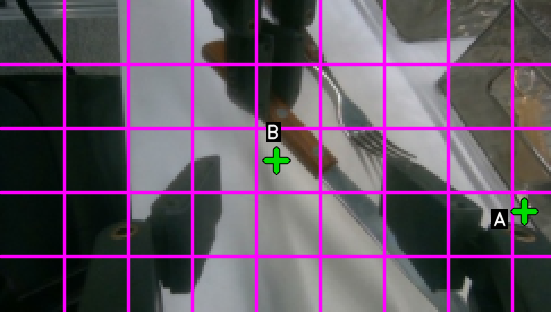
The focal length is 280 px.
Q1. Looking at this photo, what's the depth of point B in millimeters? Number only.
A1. 180

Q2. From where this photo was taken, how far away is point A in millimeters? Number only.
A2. 192

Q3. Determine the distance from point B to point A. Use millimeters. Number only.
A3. 174

